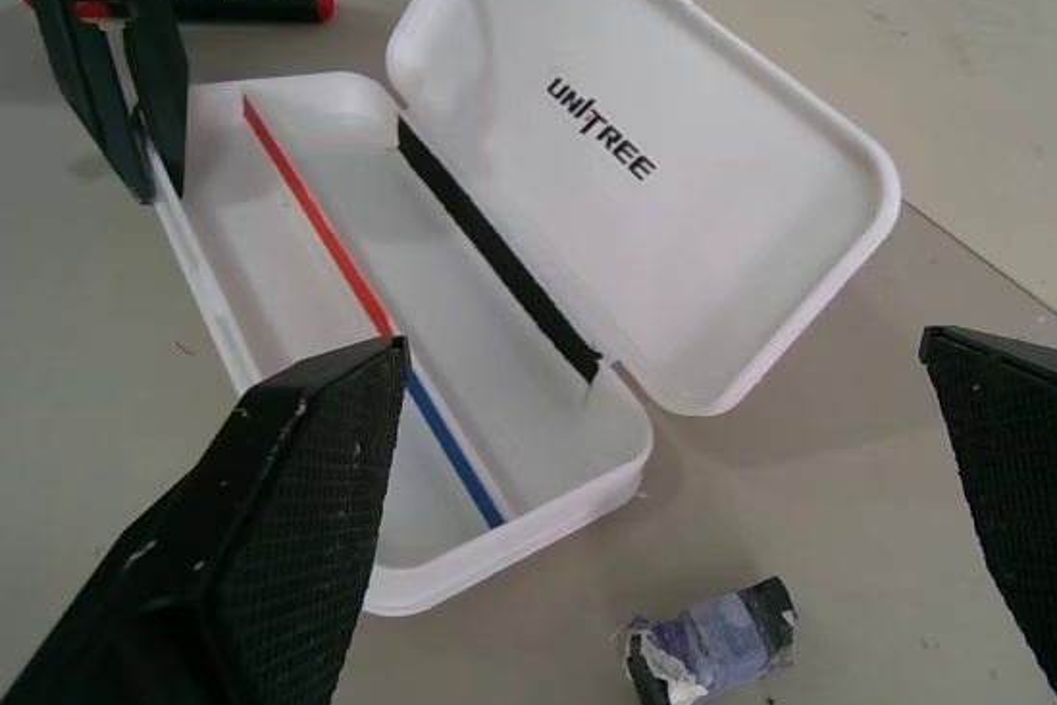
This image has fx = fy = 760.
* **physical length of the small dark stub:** 43 millimeters
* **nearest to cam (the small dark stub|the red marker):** the small dark stub
